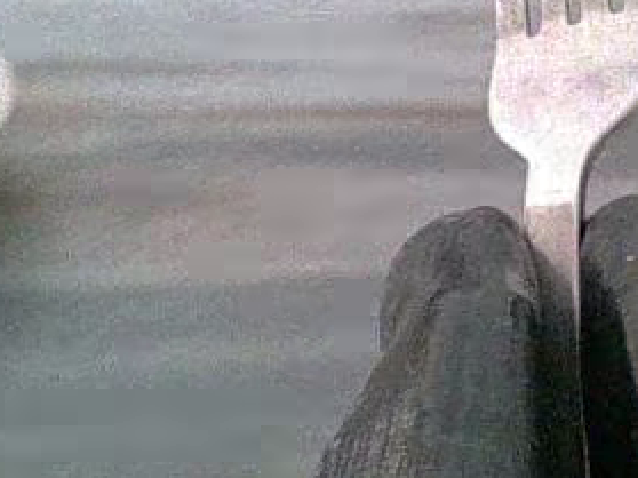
point (277, 419) range from camera = 21 centimetres
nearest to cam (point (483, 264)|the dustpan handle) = no dustpan handle in this image
metal fork in view = yes
point (78, 177)-point (524, 323) closer to camera = point (524, 323)
